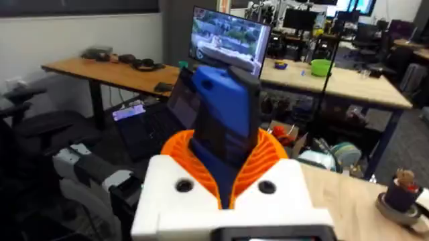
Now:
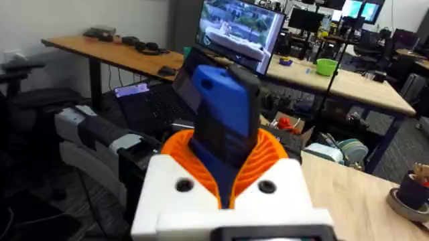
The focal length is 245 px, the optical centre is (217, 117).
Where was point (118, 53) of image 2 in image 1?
[115, 72]
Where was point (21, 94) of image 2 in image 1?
[26, 121]
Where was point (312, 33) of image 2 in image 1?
[307, 32]
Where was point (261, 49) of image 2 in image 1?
[251, 60]
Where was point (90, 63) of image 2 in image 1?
[90, 85]
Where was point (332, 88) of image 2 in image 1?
[327, 89]
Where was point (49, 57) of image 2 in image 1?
[49, 82]
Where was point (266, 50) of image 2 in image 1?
[256, 61]
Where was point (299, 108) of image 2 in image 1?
[299, 108]
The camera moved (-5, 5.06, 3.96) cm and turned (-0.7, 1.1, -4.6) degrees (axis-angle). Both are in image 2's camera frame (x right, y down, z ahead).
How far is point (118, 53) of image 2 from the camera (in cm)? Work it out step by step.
Same point in image 1: (115, 72)
Lens distortion: small
With the camera's turn undone = (115, 72) rotated by (0.7, -1.1, 4.6) degrees = (113, 60)
Shift in y = 60 - 53 = 7 px, too small to triangulate
Depth: about 185.7 cm
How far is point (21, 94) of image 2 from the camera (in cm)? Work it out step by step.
Same point in image 1: (26, 121)
Lens distortion: small
With the camera's turn undone = (26, 121) rotated by (0.7, -1.1, 4.6) degrees = (19, 102)
Shift in y = 102 - 94 = 8 px, too small to triangulate
Depth: about 139.4 cm
